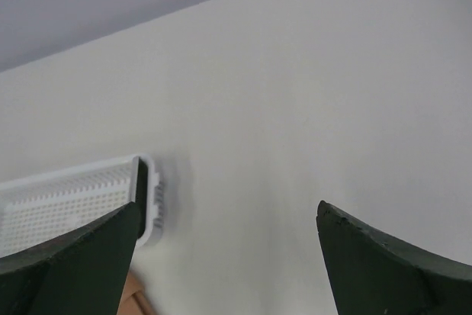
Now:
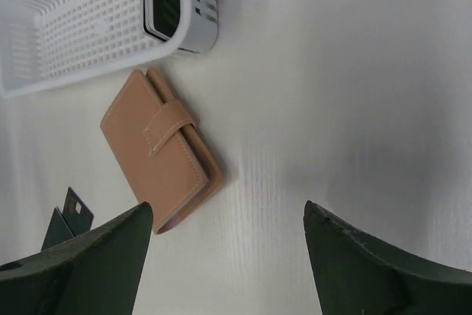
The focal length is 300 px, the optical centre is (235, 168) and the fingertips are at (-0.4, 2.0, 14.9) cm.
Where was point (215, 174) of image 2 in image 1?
out of view
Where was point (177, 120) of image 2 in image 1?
[131, 287]
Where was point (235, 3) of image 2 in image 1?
[173, 218]
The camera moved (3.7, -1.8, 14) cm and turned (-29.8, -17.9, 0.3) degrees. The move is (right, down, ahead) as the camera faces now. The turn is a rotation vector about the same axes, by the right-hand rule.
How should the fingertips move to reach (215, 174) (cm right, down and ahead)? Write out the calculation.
In image 1: out of view, so can't triangulate
Depth by eye ≈ 19.6 cm
Right of the camera = (x - centre x) · depth / focal length = (215 - 235) · 19.6 / 300 = -1.3 cm
Down from the camera = (y - centre y) · depth / focal length = (174 - 168) · 19.6 / 300 = 0.4 cm
From the fingertips = (right, down, depth) - fingertips = (-1.3, 0.4, 19.6) - (-0.4, 2.0, 14.9) = (-0.9, -1.6, 4.7) cm
Is that point where the fingertips would close? no
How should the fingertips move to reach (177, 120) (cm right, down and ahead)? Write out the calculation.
In image 1: (131, 287)
Lens distortion: small
Corrected for the turn = (131, 287) rotated by (29.8, 17.9, -0.3) degrees = (234, 122)
Shift in x = 234 - 177 = 57 px
Pixels from centre = 234 - 235 = -1 px
Depth = (focal length · move right - pixels from centre · move ahead) / shift = (300 · 3.7 - (-1) · 14) / 57 = (1110 - (-14)) / 57 = 1124 / 57 = 19.7 cm
Right of the camera = (x - centre x) · depth / focal length = (177 - 235) · 19.7 / 300 = -3.8 cm
Down from the camera = (y - centre y) · depth / focal length = (120 - 168) · 19.7 / 300 = -3.2 cm
From the fingertips = (right, down, depth) - fingertips = (-3.8, -3.2, 19.7) - (-0.4, 2.0, 14.9) = (-3.4, -5.2, 4.8) cm
Is that point where the fingertips would close? no
